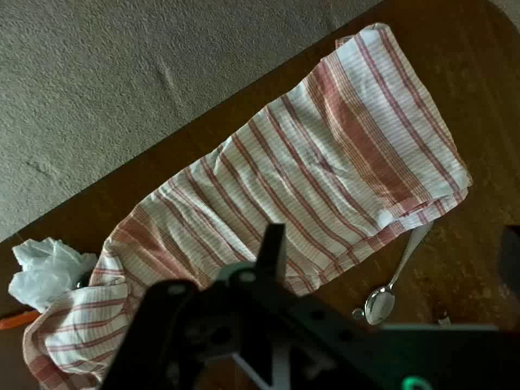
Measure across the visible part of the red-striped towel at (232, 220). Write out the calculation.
Actual span ≈ 71.9 cm
Opposite edges: (23, 343), (434, 103)
Span in the image = √((434 - 23)² + (343 - 103)²) = 476 px
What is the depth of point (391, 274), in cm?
62.9
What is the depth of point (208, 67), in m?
1.278
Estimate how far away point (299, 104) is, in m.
0.533
